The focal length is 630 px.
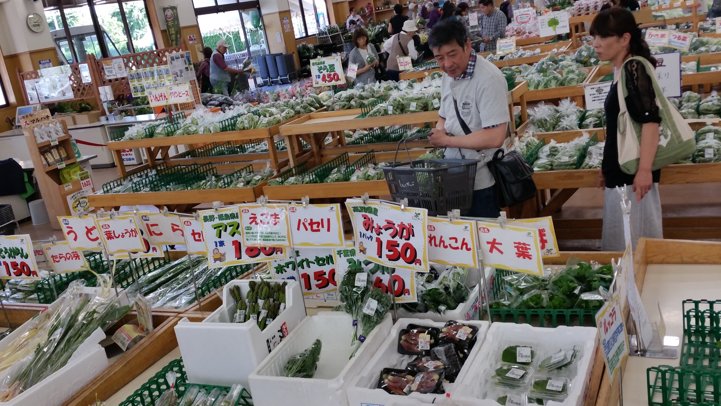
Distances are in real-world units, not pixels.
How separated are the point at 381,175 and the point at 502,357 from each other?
9.19 ft

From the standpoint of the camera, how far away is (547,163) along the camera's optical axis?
3.90m

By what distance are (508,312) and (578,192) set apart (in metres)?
3.66

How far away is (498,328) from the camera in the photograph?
1.91m

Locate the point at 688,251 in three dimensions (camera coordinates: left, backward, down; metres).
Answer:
(-1.25, -2.40, 0.18)

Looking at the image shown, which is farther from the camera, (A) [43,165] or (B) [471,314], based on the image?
(A) [43,165]

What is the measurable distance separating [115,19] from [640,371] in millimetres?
13222

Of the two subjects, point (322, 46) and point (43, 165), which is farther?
point (322, 46)

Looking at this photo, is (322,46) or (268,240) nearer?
(268,240)

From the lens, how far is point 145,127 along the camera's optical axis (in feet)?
19.0

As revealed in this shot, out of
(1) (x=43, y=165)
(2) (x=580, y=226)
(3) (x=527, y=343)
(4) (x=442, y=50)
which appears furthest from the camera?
(1) (x=43, y=165)

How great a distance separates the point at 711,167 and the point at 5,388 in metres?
3.49

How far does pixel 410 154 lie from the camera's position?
15.8 ft

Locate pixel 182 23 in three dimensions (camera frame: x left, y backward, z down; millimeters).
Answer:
(3959, -13861, -4003)

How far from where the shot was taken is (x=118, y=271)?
3367 millimetres

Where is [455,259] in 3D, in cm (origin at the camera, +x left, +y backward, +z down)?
(-30, -195, 18)

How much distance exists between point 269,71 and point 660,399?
1477cm

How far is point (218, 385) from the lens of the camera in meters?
2.03

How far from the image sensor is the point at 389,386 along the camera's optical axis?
5.79ft

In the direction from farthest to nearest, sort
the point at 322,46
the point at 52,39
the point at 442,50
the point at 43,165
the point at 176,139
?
the point at 322,46
the point at 52,39
the point at 43,165
the point at 176,139
the point at 442,50

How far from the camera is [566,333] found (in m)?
1.84

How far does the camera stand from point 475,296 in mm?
2207

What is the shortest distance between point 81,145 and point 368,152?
723 cm
